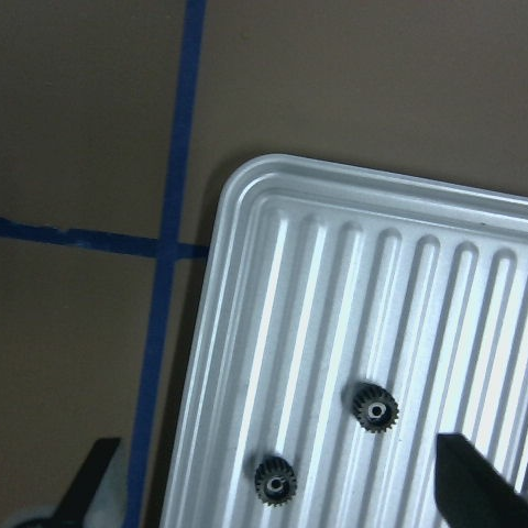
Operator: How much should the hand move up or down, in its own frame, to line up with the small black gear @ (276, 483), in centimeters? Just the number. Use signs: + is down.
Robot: 6.7
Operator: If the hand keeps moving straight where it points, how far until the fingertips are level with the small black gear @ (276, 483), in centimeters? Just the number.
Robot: 10.0
